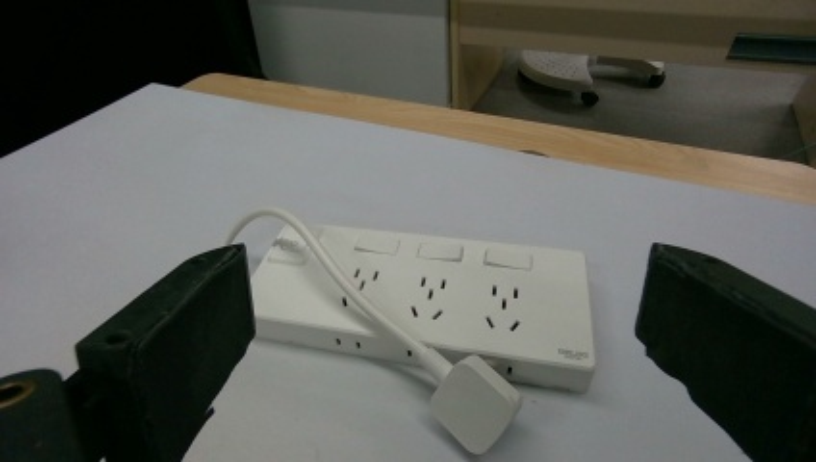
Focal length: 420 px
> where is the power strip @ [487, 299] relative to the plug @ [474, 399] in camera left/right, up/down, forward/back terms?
Right: 0.6 inches, up: 1.6 inches, forward: 1.9 inches
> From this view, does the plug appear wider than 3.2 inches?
No
